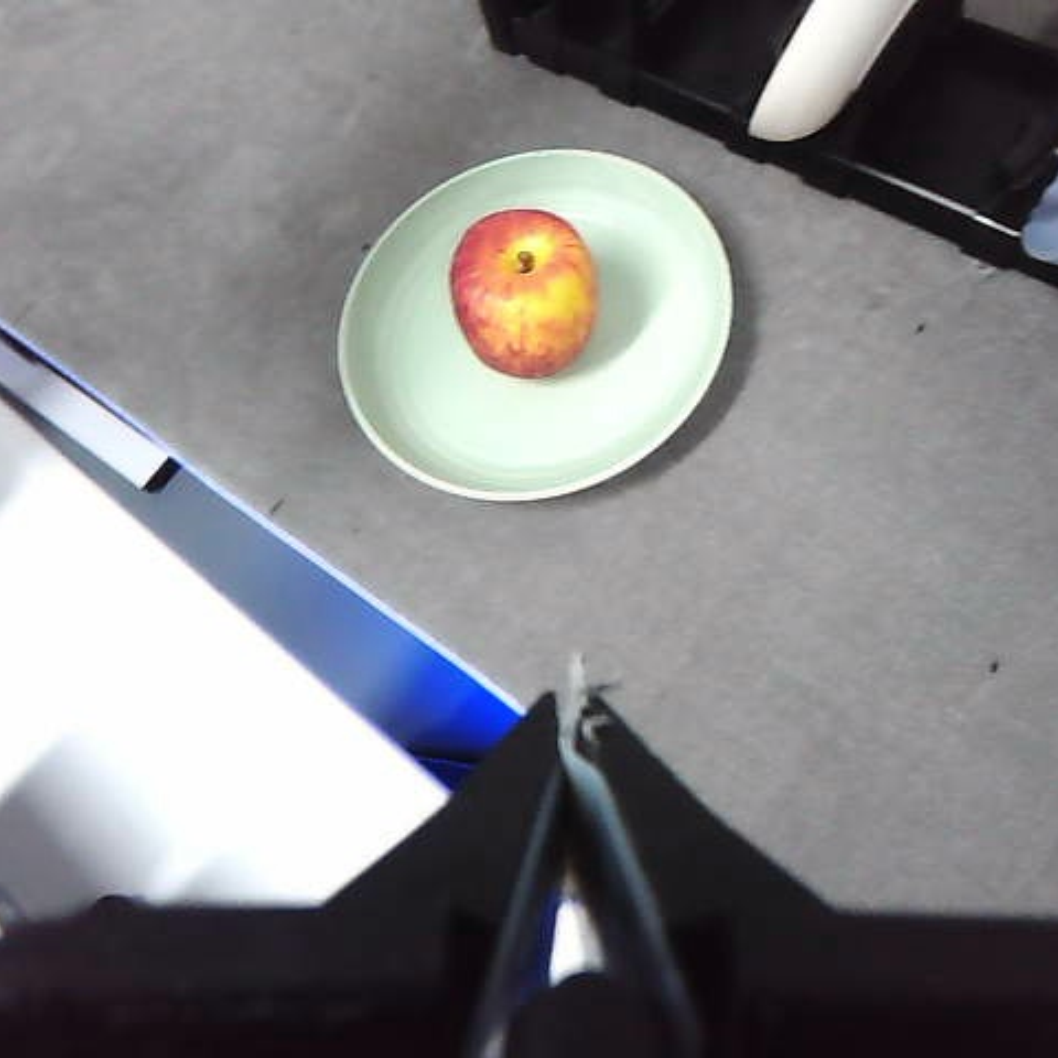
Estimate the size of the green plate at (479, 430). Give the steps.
True span ≈ 19.6 cm
Opposite edges: (340, 325), (728, 325)
Span in pixels = 728 − 340 = 388 px
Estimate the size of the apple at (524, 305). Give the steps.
True span ≈ 7.7 cm
Opposite edges: (524, 210), (524, 378)
Span in pixels = 378 − 210 = 168 px
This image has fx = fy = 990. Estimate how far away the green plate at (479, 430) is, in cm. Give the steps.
Depth = focal length × true span / span in pixels = 990 × 19.6 / 388 = 50.0 cm
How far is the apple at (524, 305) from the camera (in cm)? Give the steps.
Depth = focal length × true span / span in pixels = 990 × 7.7 / 168 = 45.4 cm
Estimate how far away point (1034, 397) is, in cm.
45.3
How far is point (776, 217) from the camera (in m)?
0.513
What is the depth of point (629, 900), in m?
0.087
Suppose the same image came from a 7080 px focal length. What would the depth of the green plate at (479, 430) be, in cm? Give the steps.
Depth = focal length × true span / span in pixels = 7080 × 19.6 / 388 = 357.6 cm
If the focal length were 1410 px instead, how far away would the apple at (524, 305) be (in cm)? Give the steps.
Depth = focal length × true span / span in pixels = 1410 × 7.7 / 168 = 64.6 cm
